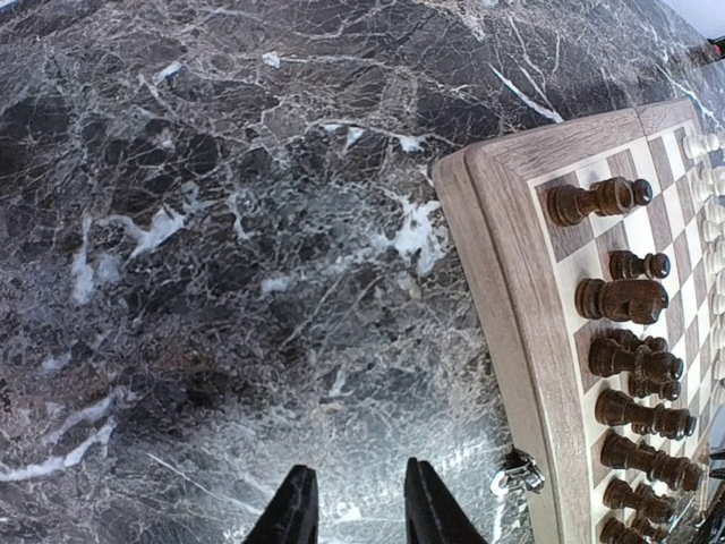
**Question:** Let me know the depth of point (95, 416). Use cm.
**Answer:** 10.1 centimeters.

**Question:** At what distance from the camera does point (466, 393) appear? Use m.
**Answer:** 0.150 meters.

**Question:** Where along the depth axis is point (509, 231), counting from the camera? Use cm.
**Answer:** 12.8 centimeters.

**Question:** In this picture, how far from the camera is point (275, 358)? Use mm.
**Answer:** 123 millimeters.

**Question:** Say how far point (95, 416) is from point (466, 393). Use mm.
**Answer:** 138 millimeters.

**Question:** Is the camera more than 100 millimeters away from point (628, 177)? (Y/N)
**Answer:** Y.

